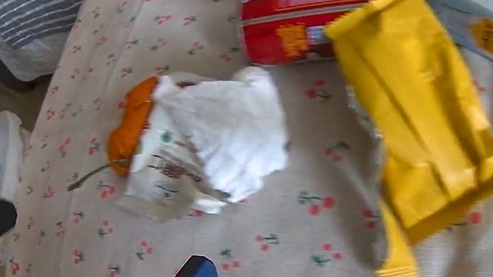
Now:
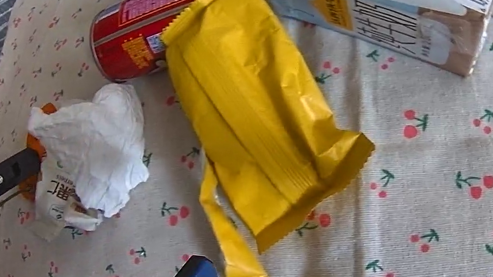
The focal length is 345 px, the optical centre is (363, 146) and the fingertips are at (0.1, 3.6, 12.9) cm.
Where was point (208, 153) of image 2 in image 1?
[388, 146]
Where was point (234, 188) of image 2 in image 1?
[401, 182]
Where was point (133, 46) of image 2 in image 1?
[289, 33]
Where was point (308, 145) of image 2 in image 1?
[477, 150]
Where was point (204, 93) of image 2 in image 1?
[386, 90]
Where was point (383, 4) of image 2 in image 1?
out of view
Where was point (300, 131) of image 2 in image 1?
[470, 137]
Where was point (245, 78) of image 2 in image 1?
[424, 84]
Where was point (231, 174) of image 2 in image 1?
[403, 169]
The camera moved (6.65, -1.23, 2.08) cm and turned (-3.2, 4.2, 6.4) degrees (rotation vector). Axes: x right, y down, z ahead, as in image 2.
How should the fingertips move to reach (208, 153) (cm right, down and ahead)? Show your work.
Match in image 1: (388, 146)
Lens distortion: noticeable, but triangulation still works here
Corrected for the turn = (388, 146) rotated by (3.2, -4.2, -6.4) degrees = (362, 125)
Disparity in x = 362 − 208 = 154 px
Pixels from centre = 362 − 363 = -1 px
Depth = (focal length × move right − pixels from centre × move ahead) / disparity = (345 × 6.65 − (-1) × 2.08) / 154 = (2294.25 − (-2.08)) / 154 = 2296.33 / 154 = 14.9 cm
Right of the camera ≈ -7.2 cm
Down from the camera ≈ 0.3 cm
Offset = (right, down, depth) − fingertips = (-7.2, 0.3, 14.9) − (0.1, 3.6, 12.9) = (-7.3, -3.3, 2.0) cm
Between the fingers? no
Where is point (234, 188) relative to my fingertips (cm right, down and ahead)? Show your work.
Match in image 1: (401, 182)
Lens distortion: small
Corrected for the turn = (401, 182) rotated by (3.2, -4.2, -6.4) degrees = (378, 159)
Disparity in x = 378 − 234 = 144 px
Pixels from centre = 378 − 363 = 15 px
Depth = (focal length × move right − pixels from centre × move ahead) / disparity = (345 × 6.65 − 15 × 2.08) / 144 = (2294.25 − 31.2) / 144 = 2263.05 / 144 = 15.7 cm
Right of the camera ≈ -6.2 cm
Down from the camera ≈ 2.0 cm
Offset = (right, down, depth) − fingertips = (-6.2, 2.0, 15.7) − (0.1, 3.6, 12.9) = (-6.3, -1.6, 2.8) cm
Between the fingers? no
